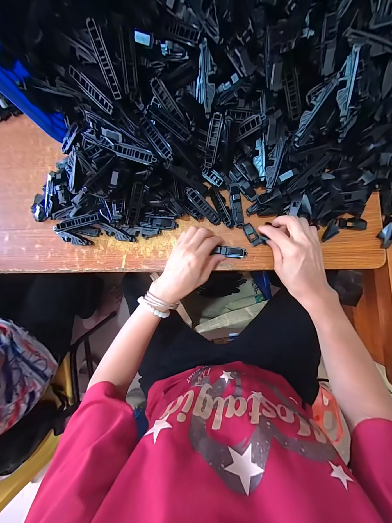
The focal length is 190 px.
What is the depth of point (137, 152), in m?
0.286
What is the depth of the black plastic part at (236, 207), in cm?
33.4
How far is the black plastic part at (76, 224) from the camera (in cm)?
34.5
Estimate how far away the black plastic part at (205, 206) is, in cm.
33.4
